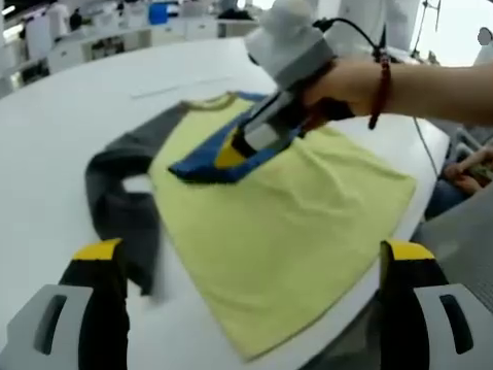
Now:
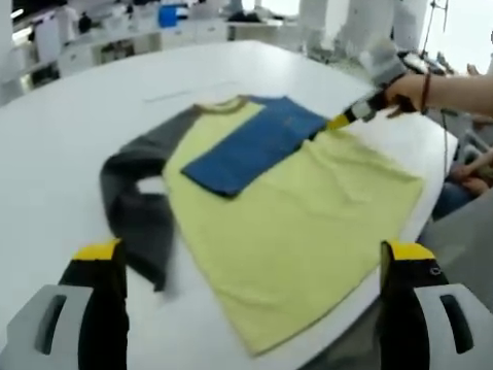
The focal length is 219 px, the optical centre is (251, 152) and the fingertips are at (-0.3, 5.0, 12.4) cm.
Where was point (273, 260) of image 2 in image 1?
[263, 261]
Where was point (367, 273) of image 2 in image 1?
[361, 274]
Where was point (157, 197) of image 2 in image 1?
[144, 196]
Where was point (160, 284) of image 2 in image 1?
[147, 288]
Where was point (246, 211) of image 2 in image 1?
[235, 211]
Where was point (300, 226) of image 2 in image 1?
[290, 226]
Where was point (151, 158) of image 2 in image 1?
[137, 155]
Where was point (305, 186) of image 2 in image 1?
[295, 184]
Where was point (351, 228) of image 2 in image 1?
[343, 227]
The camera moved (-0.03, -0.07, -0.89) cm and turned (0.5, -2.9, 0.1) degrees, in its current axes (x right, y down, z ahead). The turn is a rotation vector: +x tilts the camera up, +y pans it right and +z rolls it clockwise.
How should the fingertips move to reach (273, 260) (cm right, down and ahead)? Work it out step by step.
Match in image 1: (263, 261)
Lens distortion: too large to triangulate
Depth: about 20.6 cm
Right of the camera: about 2.3 cm
Down from the camera: about 11.1 cm
Offset = (right, down, depth) - fingertips = (2.3, 11.1, 20.6) - (-0.3, 5.0, 12.4) = (2.6, 6.1, 8.2) cm
Between the fingers? no
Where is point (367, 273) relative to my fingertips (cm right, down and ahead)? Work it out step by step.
Match in image 1: (361, 274)
Lens distortion: too large to triangulate
Depth: about 18.9 cm
Right of the camera: about 12.8 cm
Down from the camera: about 13.4 cm
Offset = (right, down, depth) - fingertips = (12.8, 13.4, 18.9) - (-0.3, 5.0, 12.4) = (13.1, 8.4, 6.5) cm
Between the fingers? no
